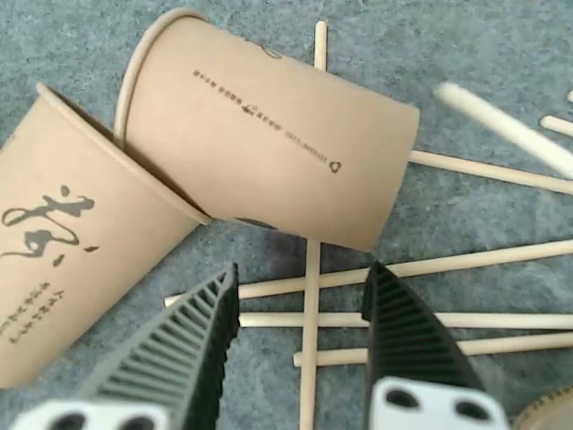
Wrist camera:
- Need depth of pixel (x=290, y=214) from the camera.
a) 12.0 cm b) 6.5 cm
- a
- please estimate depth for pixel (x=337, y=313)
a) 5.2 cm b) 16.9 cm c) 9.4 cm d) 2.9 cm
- b
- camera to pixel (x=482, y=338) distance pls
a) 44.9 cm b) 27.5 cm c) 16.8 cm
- c
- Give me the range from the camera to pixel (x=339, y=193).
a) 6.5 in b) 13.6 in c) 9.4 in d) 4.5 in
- d
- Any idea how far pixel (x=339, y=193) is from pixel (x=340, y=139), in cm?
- 1.5 cm.
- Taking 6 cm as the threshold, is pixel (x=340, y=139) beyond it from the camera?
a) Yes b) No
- a
